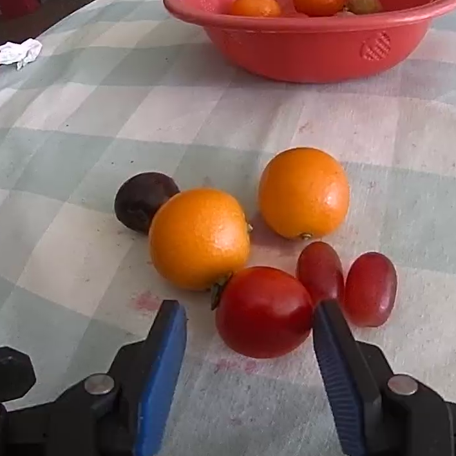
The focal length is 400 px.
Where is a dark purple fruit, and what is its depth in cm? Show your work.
Location: (142, 195)
Edges: (123, 223), (161, 173)
Span in pixels = √((161 - 123)² + (223 - 173)²) = 63 px
Physical span ≈ 2.8 cm
Distance from the camera = focal length × physical span / span in pixels = 400 × 2.8 / 63 = 17.8 cm
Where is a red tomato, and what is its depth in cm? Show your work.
Location: (264, 311)
Edges: (254, 358), (275, 268)
Span in pixels = √((275 - 254)² + (358 - 268)²) = 92 px
Physical span ≈ 3.0 cm
Distance from the camera = focal length × physical span / span in pixels = 400 × 3.0 / 92 = 13.0 cm
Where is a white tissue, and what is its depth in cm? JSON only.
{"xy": [24, 53], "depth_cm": 33.2}
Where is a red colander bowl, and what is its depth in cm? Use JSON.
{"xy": [293, 47], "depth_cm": 18.6}
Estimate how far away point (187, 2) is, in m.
0.225
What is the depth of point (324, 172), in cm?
14.6
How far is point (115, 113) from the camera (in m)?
0.248
